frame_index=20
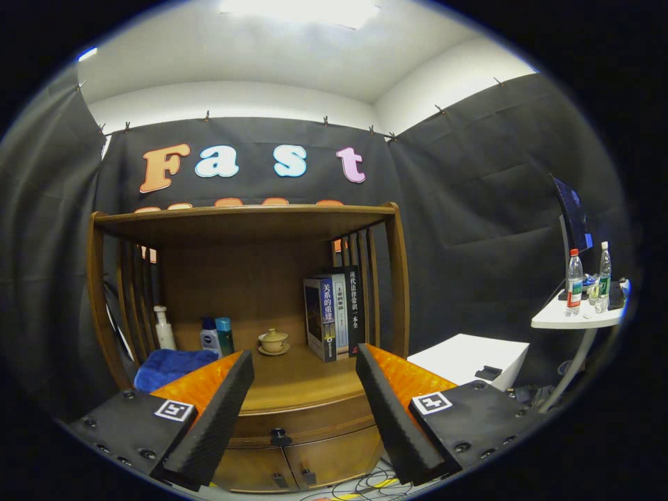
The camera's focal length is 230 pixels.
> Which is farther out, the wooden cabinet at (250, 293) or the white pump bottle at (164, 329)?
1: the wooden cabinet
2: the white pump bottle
1
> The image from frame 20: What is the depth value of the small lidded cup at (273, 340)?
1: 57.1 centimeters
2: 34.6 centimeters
1
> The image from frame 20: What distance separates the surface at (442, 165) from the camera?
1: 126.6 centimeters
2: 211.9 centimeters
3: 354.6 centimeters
1
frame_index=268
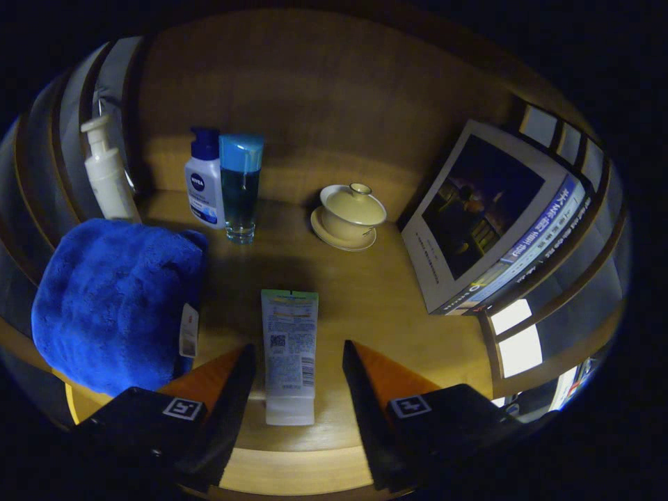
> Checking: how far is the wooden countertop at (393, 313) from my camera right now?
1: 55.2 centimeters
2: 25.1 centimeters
2
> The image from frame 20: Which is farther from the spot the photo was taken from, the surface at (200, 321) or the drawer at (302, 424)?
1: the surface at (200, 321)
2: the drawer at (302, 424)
1
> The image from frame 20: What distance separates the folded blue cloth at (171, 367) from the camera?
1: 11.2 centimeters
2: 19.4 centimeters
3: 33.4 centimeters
3
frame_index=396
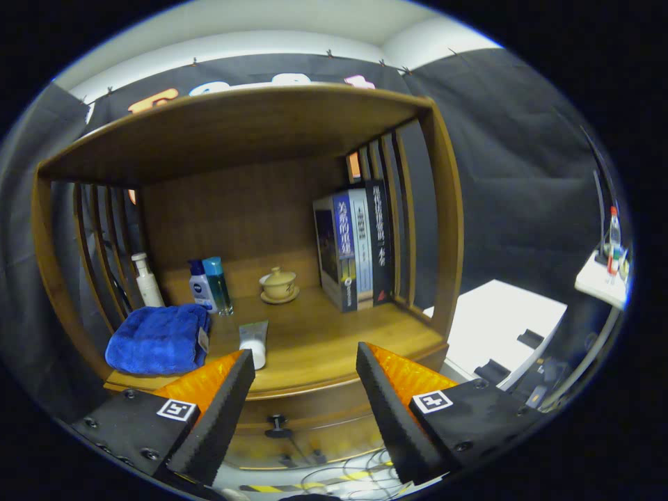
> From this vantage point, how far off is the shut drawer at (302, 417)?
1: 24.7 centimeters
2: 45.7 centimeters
1
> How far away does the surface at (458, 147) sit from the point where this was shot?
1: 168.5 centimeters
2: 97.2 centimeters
2
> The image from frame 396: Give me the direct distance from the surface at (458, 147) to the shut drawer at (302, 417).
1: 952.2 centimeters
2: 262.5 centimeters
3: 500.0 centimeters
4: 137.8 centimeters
4
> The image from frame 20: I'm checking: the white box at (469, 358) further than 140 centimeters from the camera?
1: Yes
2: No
2
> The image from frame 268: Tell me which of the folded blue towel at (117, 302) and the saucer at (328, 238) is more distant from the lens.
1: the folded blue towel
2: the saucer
2
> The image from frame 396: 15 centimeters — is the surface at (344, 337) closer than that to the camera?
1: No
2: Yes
1
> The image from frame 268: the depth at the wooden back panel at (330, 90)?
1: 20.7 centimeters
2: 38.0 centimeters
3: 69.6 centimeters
1
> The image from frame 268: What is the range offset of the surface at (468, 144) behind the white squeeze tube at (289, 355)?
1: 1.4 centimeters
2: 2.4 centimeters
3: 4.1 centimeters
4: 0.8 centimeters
3
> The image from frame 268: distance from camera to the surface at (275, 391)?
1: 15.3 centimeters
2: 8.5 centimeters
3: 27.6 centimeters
1
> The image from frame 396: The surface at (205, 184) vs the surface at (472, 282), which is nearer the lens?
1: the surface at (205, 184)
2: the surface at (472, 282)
1
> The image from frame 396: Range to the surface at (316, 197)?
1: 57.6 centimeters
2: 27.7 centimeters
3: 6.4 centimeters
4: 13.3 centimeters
1
